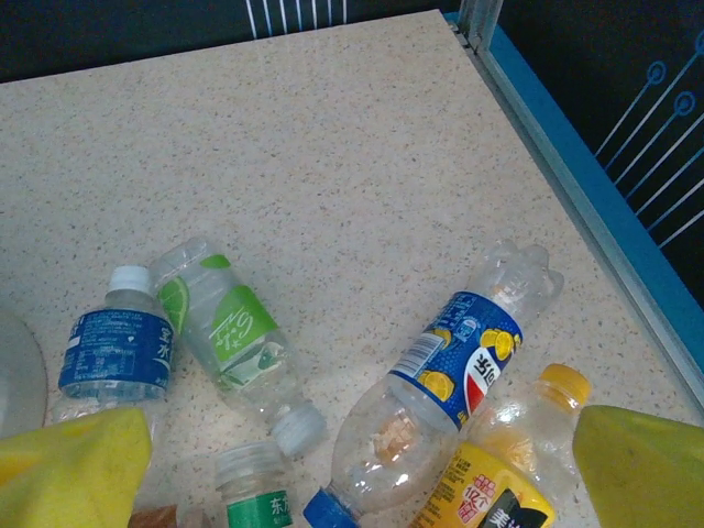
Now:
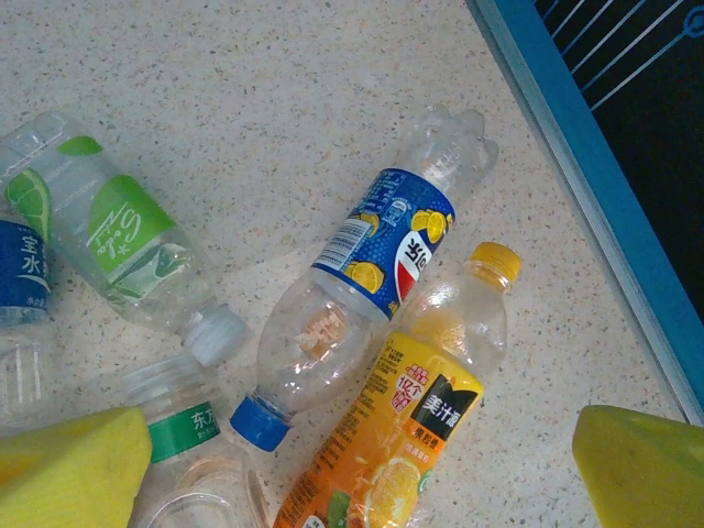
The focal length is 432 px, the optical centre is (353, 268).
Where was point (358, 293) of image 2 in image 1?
[429, 400]
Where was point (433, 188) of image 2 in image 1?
[501, 310]
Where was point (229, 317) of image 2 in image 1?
[312, 413]
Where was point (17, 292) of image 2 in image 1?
[149, 371]
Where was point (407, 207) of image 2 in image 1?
[477, 325]
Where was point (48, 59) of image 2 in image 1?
[199, 198]
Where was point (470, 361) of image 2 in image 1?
[538, 478]
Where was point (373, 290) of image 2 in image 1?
[443, 398]
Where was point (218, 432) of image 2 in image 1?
[291, 523]
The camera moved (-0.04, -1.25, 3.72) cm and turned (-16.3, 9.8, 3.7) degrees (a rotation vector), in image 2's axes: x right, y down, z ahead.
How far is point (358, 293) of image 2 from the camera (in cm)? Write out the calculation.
Same point in image 1: (429, 400)
Lens distortion: small
Without the rotation = (429, 400) rotated by (16.3, -9.8, -3.7) degrees = (356, 269)
Shift in y = 269 - 293 = -24 px
Pixels from centre = 269 - 268 = 1 px
Depth = (focal length · move down - pixels from centre · move ahead) / shift = (432 · (-1.25) - 1 · 3.72) / (-24) = (-540 - 3.72) / (-24) = -543.72 / (-24) = 22.7 cm
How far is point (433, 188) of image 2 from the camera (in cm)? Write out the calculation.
Same point in image 1: (501, 310)
Lens distortion: small
Without the rotation = (501, 310) rotated by (16.3, -9.8, -3.7) degrees = (422, 180)
Shift in x = 422 - 433 = -11 px
Pixels from centre = 422 - 353 = 69 px
Depth = (focal length · move right - pixels from centre · move ahead) / shift = (432 · (-0.04) - 69 · 3.72) / (-11) = (-17.28 - 256.68) / (-11) = -273.96 / (-11) = 24.9 cm
